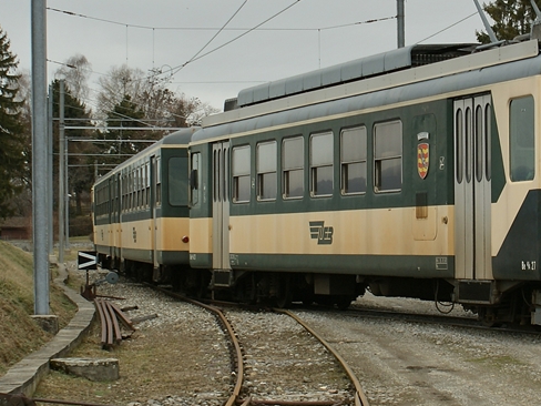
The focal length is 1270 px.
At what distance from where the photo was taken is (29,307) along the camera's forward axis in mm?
16695

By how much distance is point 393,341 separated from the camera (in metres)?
13.5

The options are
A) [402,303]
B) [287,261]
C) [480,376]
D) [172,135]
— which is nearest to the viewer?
[480,376]

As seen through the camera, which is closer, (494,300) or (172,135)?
(494,300)

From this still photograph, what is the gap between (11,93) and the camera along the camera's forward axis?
74490mm

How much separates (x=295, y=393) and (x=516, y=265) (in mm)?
3620

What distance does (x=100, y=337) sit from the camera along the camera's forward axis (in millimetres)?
15127

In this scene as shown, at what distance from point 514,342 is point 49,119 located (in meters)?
5.81

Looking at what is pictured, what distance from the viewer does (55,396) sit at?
34.1ft

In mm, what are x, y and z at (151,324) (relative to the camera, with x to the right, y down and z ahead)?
(-1643, 1683, 18129)

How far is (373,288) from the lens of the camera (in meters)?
17.0

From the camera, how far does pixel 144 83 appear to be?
258 ft

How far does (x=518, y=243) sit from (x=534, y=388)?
3.23m

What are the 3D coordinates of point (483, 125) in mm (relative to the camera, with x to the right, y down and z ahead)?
(2239, -806, 13249)

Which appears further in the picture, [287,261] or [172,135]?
[172,135]

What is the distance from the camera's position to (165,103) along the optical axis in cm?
7869

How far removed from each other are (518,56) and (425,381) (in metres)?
4.15

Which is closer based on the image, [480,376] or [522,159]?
[480,376]

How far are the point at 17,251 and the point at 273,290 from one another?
2019 cm

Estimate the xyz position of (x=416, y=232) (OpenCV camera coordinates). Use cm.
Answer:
(168, 34, 1466)

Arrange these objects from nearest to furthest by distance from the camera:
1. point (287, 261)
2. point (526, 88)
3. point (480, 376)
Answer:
point (480, 376) < point (526, 88) < point (287, 261)

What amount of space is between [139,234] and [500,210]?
17.7 m

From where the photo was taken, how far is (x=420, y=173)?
1453 centimetres
